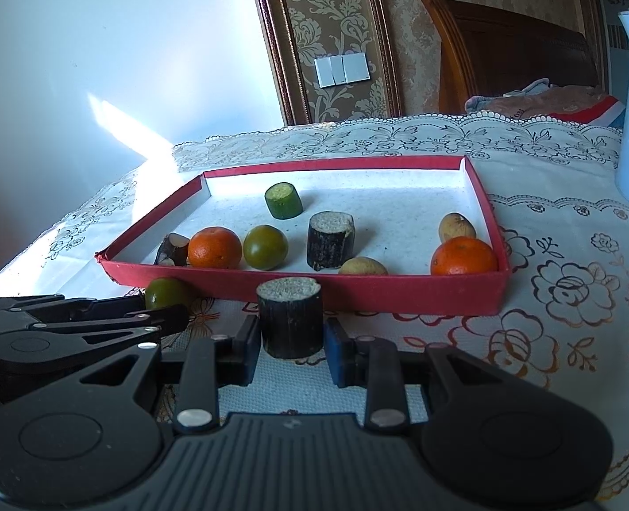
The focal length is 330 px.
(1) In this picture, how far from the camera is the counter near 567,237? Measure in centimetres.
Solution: 21.5 cm, roughly.
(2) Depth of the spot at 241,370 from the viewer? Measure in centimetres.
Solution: It's about 9.5 cm away.
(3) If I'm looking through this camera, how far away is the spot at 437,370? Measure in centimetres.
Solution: I'd estimate 7.4 cm.
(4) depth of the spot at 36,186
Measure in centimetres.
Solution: Roughly 69.8 cm from the viewpoint.
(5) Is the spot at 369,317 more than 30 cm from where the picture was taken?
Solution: No
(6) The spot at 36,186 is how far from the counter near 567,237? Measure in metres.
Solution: Roughly 1.147 m.
